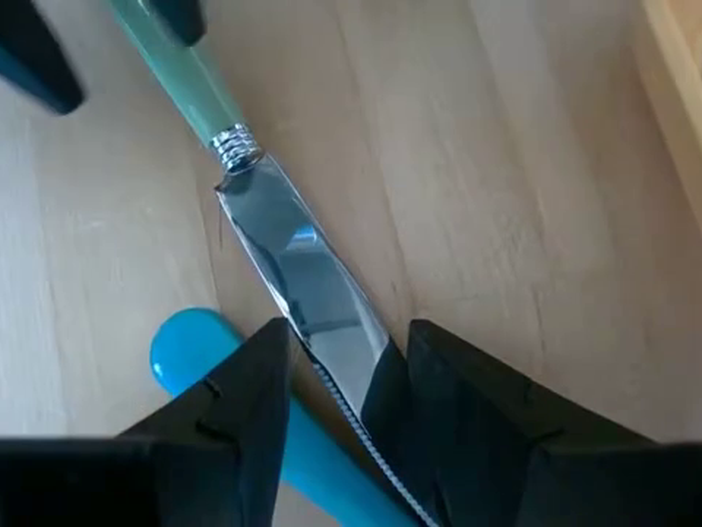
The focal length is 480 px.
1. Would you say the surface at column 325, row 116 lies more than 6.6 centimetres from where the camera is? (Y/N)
Y
